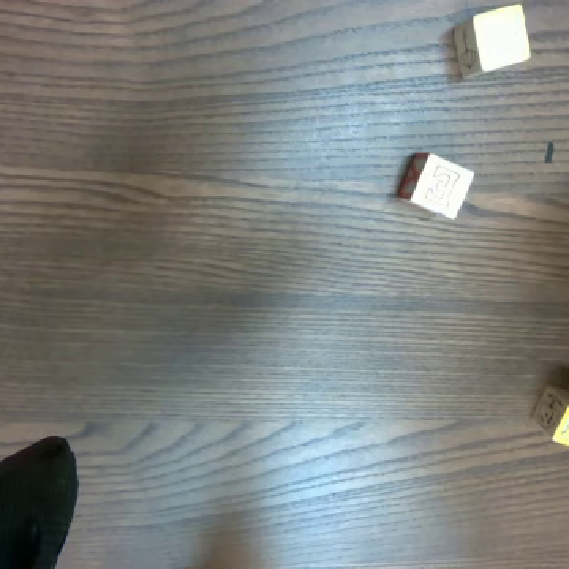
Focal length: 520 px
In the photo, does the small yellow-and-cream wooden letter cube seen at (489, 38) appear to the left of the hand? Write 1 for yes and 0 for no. 0
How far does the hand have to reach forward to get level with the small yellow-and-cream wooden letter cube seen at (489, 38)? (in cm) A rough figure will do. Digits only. 24
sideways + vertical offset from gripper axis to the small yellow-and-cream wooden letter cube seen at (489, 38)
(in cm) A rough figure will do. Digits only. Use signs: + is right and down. [9, -7]
